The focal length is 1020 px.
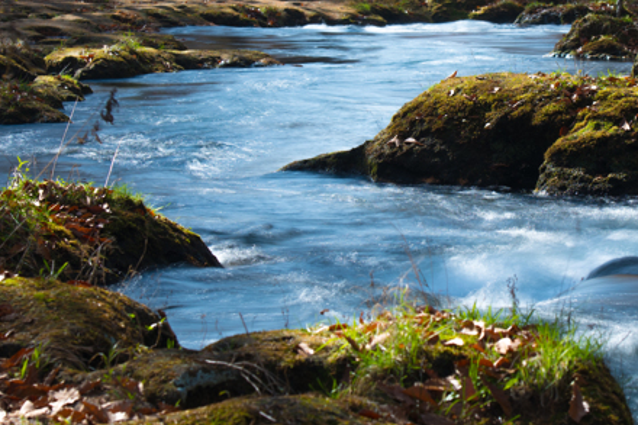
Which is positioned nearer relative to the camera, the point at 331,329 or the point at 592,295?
the point at 331,329

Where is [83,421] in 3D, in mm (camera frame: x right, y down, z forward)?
(-682, 605, 3174)

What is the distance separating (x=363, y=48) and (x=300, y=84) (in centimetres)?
594

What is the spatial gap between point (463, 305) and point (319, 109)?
8.79m

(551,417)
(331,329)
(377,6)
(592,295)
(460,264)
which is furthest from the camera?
(377,6)

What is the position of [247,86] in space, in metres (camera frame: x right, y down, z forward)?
(-1.09, -1.95, 15.79)

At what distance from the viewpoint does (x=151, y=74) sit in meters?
16.9

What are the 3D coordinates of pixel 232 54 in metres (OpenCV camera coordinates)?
(-1.55, -2.86, 18.55)

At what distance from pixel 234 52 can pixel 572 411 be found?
1603 cm

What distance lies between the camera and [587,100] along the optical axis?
8555 millimetres

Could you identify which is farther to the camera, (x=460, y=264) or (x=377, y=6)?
(x=377, y=6)

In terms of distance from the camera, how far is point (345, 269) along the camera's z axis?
6.56 meters

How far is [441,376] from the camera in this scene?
368 cm

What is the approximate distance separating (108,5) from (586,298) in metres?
18.9

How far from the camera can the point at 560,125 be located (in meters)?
8.59

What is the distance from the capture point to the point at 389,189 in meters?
8.92

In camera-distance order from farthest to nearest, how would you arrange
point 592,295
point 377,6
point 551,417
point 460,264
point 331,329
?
point 377,6
point 460,264
point 592,295
point 331,329
point 551,417

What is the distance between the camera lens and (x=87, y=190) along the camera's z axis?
21.0 feet

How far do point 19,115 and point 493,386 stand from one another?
981cm

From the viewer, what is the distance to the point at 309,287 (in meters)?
6.09

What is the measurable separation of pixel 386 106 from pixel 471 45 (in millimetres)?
8352

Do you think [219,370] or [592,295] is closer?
[219,370]

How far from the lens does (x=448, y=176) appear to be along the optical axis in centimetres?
888
